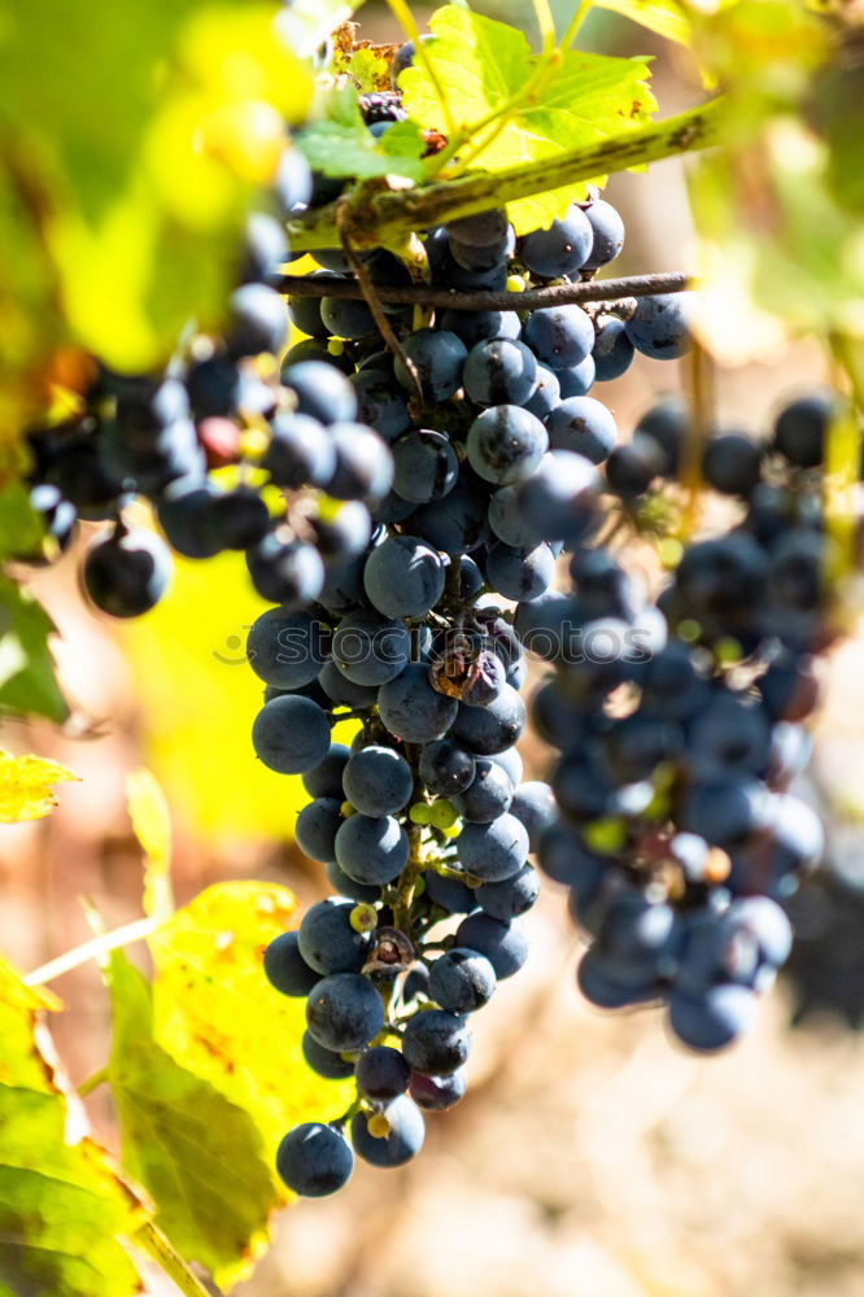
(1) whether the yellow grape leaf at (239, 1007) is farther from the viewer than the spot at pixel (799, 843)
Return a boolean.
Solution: true
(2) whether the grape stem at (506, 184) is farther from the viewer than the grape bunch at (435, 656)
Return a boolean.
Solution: false
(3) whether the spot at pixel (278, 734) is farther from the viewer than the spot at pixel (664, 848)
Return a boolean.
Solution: true
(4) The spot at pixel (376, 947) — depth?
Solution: about 0.358 m
